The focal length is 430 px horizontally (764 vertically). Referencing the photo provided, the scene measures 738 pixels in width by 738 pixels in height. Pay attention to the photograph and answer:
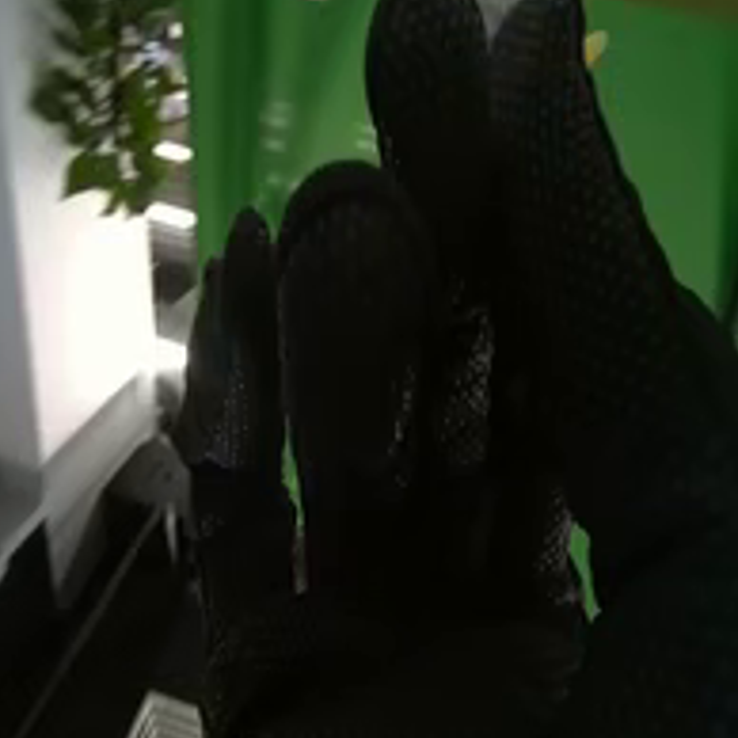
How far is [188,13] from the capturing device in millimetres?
1269

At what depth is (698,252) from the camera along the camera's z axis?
3.683 ft

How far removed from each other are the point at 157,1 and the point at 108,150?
0.61m

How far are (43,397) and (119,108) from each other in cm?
114.1

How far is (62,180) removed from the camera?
2703 millimetres

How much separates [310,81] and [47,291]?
233.3 centimetres

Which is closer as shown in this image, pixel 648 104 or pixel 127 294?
pixel 648 104

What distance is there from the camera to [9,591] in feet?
8.85

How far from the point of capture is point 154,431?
3.62 meters

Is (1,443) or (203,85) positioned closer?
(203,85)

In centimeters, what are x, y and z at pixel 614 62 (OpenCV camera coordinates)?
(62.3, -43.7, 105.7)

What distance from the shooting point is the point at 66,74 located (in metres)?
2.63

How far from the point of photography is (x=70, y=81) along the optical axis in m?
2.65

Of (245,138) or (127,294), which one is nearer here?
(245,138)

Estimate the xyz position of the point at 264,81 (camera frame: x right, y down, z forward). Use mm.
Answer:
(-316, -491, 1309)

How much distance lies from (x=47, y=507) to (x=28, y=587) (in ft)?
0.94

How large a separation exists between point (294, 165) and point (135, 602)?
6.869 feet

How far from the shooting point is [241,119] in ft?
4.41

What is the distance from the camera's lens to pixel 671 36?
3.412 feet

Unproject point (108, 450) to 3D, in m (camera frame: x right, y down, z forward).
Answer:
(-1.939, 0.343, 3.259)

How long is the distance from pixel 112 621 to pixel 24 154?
1586 millimetres
